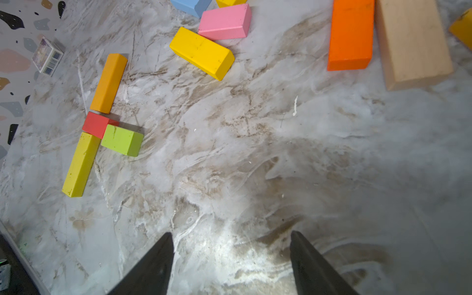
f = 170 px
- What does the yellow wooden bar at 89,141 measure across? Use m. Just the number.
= 0.030
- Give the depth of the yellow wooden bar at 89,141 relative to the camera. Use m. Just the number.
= 0.247
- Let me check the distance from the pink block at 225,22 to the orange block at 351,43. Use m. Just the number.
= 0.128
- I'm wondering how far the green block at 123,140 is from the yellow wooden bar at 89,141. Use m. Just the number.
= 0.079
